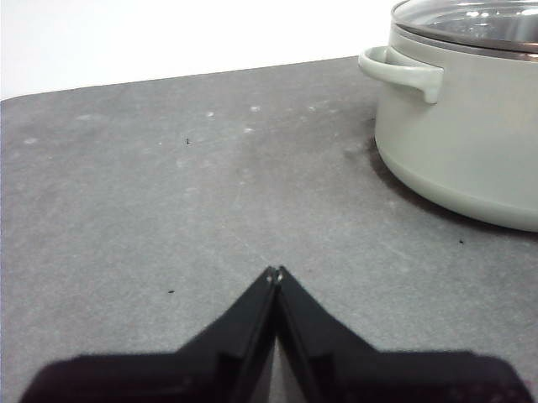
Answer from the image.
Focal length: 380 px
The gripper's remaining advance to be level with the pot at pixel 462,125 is 6 in.
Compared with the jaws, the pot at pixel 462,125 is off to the right.
